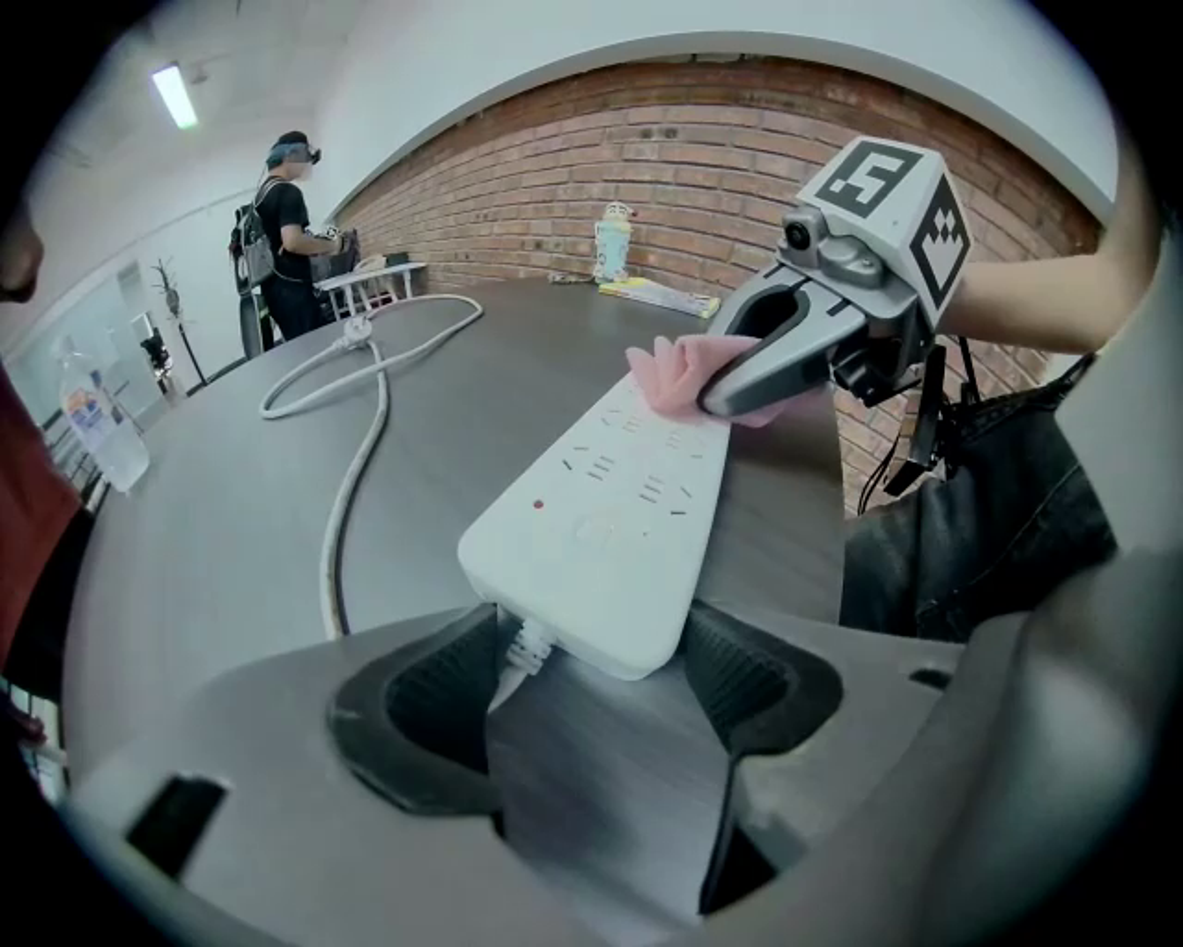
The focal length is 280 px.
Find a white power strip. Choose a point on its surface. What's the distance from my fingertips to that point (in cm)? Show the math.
Where the fingertips would meet: pixel (611, 598), depth ≈ 11.0 cm
White power strip: pixel (610, 500), depth ≈ 11.6 cm
Ahead = object depth - fingertip depth = 11.6 - 11.0 = 0.6 cm
Right of the fingertips ≈ 0.0 cm
Down from the fingertips ≈ -4.1 cm
Straight-line distance = √(ahead² + right² + down²) = √(0.6² + 0.0² + (-4.1)²) = 4.1 cm
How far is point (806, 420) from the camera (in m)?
0.246
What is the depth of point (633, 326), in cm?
40.7
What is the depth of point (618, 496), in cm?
11.8
